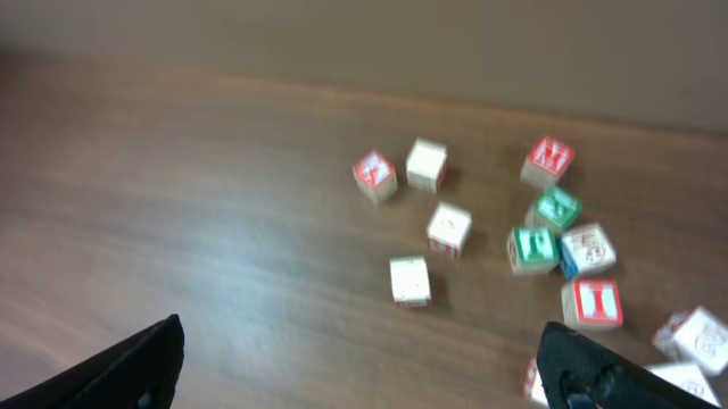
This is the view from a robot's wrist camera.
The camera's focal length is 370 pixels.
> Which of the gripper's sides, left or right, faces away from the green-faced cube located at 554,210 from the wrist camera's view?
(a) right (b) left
b
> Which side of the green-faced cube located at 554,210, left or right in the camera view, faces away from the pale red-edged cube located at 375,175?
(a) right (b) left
a
